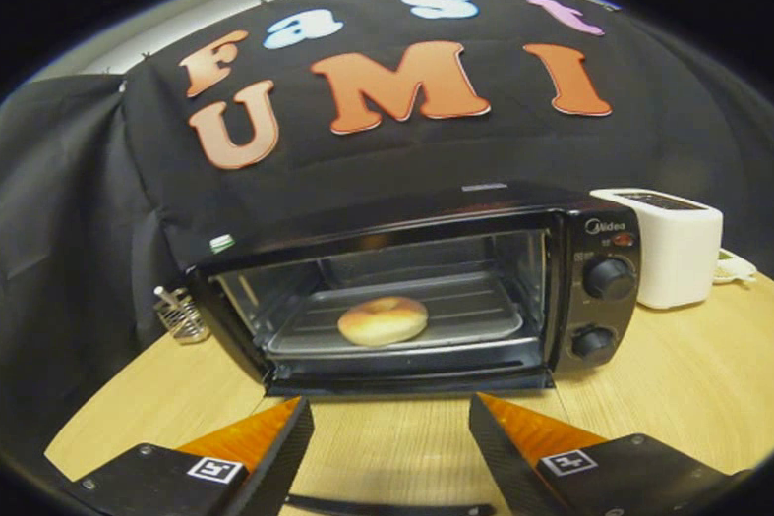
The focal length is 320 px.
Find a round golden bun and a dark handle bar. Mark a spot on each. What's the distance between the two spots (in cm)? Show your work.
Round golden bun: pixel (383, 320), depth ~ 26.5 cm
Dark handle bar: pixel (389, 511), depth ~ 18.1 cm
Offset across the image ~ 15.6 cm
Depth offset = 26.5 - 18.1 = 8.4 cm
Straight-line distance = sqrt(offset across the image**2 + depth offset**2) = sqrt(15.6**2 + 8.4**2) = 17.7 cm
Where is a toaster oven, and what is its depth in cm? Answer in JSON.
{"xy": [428, 293], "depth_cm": 36.0}
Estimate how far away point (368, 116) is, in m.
0.60
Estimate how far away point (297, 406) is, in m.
0.14
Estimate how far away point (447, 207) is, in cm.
24.5
